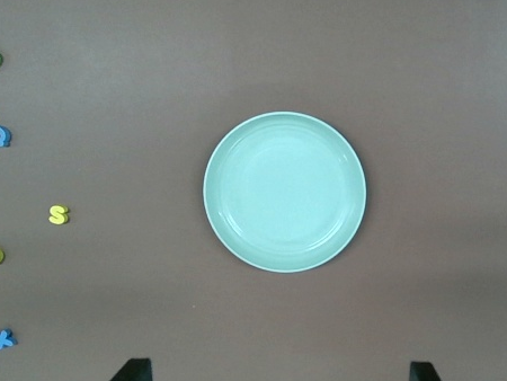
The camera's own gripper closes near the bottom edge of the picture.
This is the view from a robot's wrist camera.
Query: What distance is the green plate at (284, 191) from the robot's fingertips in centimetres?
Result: 39.6
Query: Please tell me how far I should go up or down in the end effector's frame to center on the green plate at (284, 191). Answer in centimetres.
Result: up 4.2
